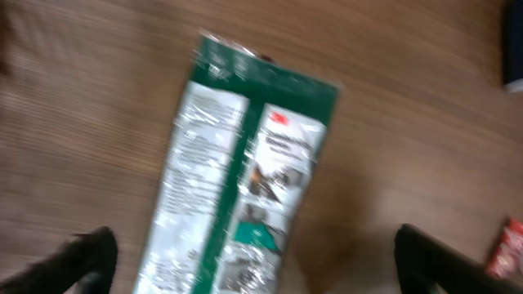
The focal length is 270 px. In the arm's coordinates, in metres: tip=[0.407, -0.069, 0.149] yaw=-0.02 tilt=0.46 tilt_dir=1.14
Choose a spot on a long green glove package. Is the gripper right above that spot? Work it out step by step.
Long green glove package: at (253, 119)
Going straight down, the gripper lands at: (229, 177)
Gap right in the picture: about 0.022 m
Gap up in the picture: about 0.052 m
Picture right, in the arm's axes = (cos(yaw), sin(yaw)) = (cos(-0.02), sin(-0.02)) = (1.000, -0.020)
Picture up, in the arm's axes = (-sin(yaw), cos(yaw)) = (0.020, 1.000)
Move = gap right * picture right + gap up * picture up = 0.022 * (1.000, -0.020) + 0.052 * (0.020, 1.000) = (0.023, 0.052) m
New position = tip + move = (0.407, -0.069) + (0.023, 0.052) = (0.430, -0.017) m
Distance to move = sqrt(0.023^2 + 0.052^2) = 0.057 m
Lined up (within 0.02 m)? 0.057 >= 0.02, so no
